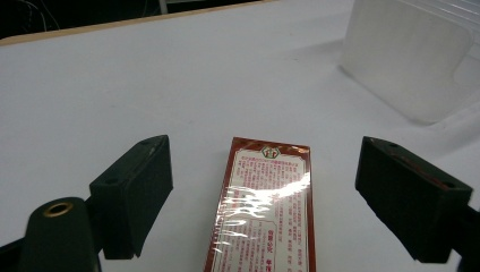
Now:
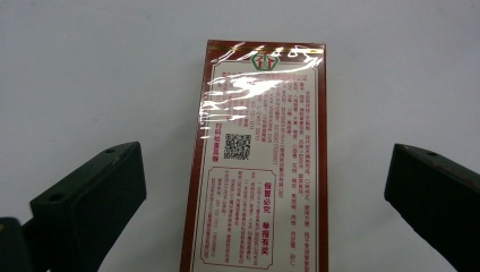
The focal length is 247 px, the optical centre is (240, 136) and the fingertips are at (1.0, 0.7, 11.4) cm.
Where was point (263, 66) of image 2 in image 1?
[269, 155]
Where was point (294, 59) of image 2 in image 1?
[290, 153]
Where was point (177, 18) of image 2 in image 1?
[210, 124]
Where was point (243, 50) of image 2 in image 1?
[257, 145]
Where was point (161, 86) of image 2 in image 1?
[193, 166]
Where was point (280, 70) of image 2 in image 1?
[280, 159]
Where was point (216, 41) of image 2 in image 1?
[239, 138]
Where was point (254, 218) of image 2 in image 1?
[260, 255]
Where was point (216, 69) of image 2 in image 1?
[238, 154]
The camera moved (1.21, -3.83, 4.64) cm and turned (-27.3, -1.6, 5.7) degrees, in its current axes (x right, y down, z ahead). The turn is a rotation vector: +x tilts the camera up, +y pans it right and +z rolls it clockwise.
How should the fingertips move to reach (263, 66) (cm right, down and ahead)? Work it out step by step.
Same point in image 1: (269, 155)
Lens distortion: small
Without the rotation = (269, 155) rotated by (27.3, 1.6, -5.7) degrees = (275, 28)
Shift in y = 28 - 66 = -38 px
Pixels from centre = 28 - 136 = -108 px
Depth = (focal length * move down - pixels from centre * move ahead) / shift = (247 * (-3.83) - (-108) * 4.64) / (-38) = (-946.01 - (-501.12)) / (-38) = -444.89 / (-38) = 11.7 cm
Right of the camera = (x - centre x) * depth / focal length = (263 - 240) * 11.7 / 247 = 1.1 cm
Down from the camera = (y - centre y) * depth / focal length = (66 - 136) * 11.7 / 247 = -3.3 cm
Offset = (right, down, depth) - fingertips = (1.1, -3.3, 11.7) - (1.0, 0.7, 11.4) = (0.1, -4.0, 0.3) cm
If I closed now, would that point be between the fingertips? no
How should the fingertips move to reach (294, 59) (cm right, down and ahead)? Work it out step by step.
Same point in image 1: (290, 153)
Lens distortion: small
Without the rotation = (290, 153) rotated by (27.3, 1.6, -5.7) degrees = (298, 23)
Shift in y = 23 - 59 = -36 px
Pixels from centre = 23 - 136 = -113 px
Depth = (focal length * move down - pixels from centre * move ahead) / shift = (247 * (-3.83) - (-113) * 4.64) / (-36) = (-946.01 - (-524.32)) / (-36) = -421.69 / (-36) = 11.7 cm
Right of the camera = (x - centre x) * depth / focal length = (294 - 240) * 11.7 / 247 = 2.6 cm
Down from the camera = (y - centre y) * depth / focal length = (59 - 136) * 11.7 / 247 = -3.6 cm
Offset = (right, down, depth) - fingertips = (2.6, -3.6, 11.7) - (1.0, 0.7, 11.4) = (1.6, -4.3, 0.3) cm
If I closed now, would that point be between the fingertips? no
